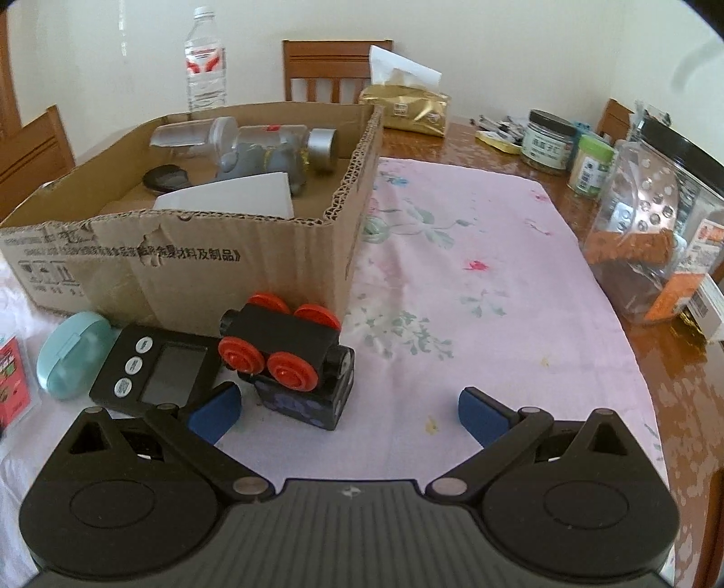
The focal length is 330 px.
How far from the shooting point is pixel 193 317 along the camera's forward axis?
0.500ft

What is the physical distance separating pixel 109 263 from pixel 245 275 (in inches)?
3.01

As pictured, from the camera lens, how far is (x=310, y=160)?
266 mm

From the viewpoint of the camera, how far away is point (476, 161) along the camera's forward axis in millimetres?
375

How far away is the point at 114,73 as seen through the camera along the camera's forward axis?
3.058 feet

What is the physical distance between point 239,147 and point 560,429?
0.27 meters

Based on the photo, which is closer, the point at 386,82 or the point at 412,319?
the point at 412,319

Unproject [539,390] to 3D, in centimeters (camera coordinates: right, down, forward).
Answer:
(9.8, 4.2, 15.2)

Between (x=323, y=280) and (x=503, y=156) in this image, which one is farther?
(x=503, y=156)

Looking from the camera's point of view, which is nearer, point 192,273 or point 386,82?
point 192,273

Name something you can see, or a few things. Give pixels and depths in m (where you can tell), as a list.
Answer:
- wooden table (669,385)
- clear container (652,235)
- water bottle (206,63)
- pink floral cloth (452,289): 0.203 m
- black timer (153,370): 0.147 m
- cardboard box (190,271): 0.130 m

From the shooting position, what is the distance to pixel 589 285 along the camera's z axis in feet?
0.69

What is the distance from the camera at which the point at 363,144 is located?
0.17 m

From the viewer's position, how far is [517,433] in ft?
0.24

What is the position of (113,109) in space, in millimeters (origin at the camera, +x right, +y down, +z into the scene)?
(-1098, -935, 1060)

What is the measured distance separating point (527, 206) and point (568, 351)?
0.595 ft

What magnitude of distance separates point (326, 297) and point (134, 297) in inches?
4.07

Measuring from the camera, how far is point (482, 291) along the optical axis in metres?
0.20
